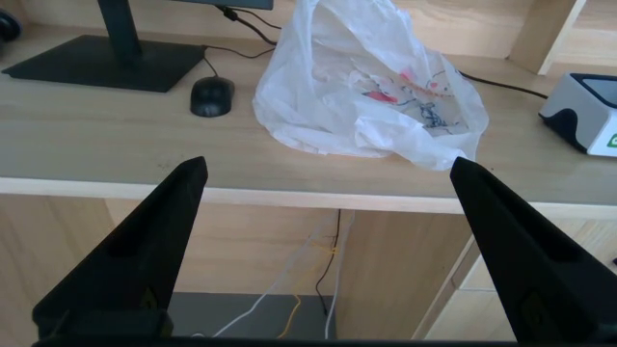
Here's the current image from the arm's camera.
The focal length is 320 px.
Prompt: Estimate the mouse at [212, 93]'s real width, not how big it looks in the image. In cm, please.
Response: Approximately 5.0 centimetres

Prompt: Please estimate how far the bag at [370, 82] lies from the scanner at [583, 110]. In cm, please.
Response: Approximately 27.7 centimetres

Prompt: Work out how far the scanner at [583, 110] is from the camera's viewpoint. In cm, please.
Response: Approximately 39.0 centimetres

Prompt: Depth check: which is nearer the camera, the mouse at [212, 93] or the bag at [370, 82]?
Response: The mouse

